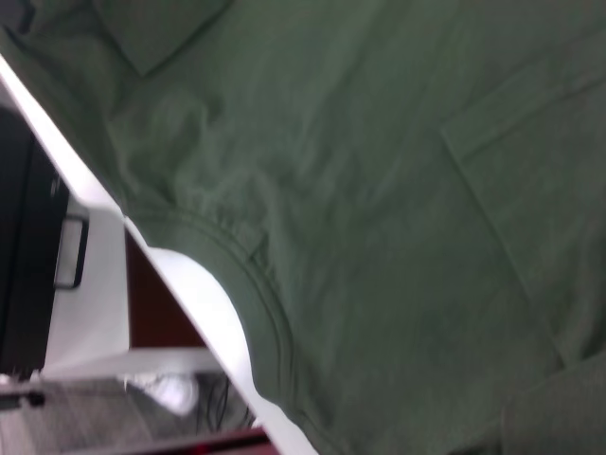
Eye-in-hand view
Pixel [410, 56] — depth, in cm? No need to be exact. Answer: I'd say 27 cm.
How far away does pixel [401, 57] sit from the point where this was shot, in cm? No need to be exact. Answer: About 27 cm.
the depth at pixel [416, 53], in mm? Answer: Estimated at 269 mm.
